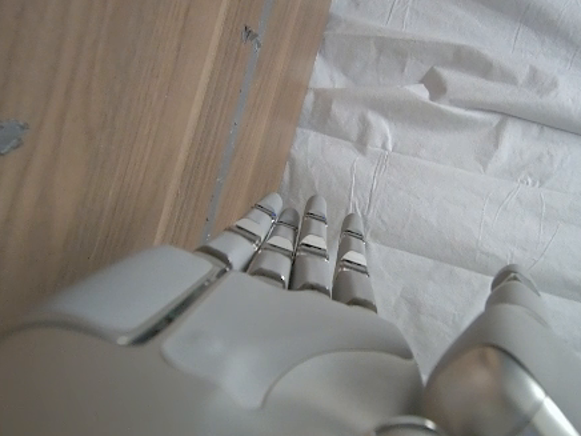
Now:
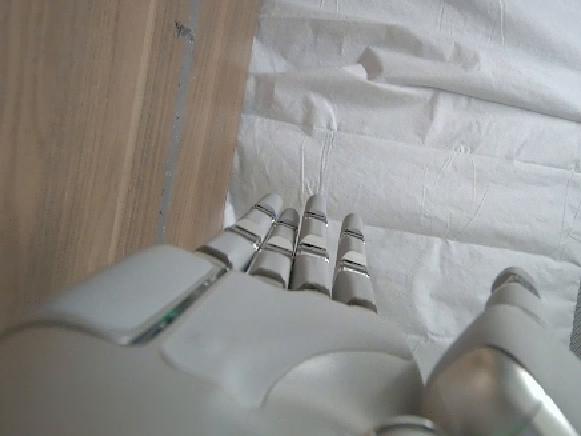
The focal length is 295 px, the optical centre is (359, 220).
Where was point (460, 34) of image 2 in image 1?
[536, 56]
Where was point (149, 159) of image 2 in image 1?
[202, 163]
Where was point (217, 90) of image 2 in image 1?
[277, 100]
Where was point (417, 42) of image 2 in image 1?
[487, 63]
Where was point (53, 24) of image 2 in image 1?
[119, 8]
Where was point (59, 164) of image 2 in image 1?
[107, 159]
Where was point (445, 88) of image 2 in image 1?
[515, 114]
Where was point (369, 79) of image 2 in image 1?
[432, 100]
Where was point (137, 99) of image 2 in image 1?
[198, 99]
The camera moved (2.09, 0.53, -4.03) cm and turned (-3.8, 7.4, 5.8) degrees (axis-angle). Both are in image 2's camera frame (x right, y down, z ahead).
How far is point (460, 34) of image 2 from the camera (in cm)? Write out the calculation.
In image 1: (536, 56)
Lens distortion: small, but non-square pixels can throw off triangulation
Estimated depth ≈ 63.4 cm
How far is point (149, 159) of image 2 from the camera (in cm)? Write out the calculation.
In image 1: (202, 163)
Lens distortion: small
Corrected for the turn = (202, 163) rotated by (3.8, -7.4, -5.8) degrees = (140, 157)
Disparity in x = 140 − 149 = -9 px, too small to triangulate
Estimated depth ≈ 30.4 cm
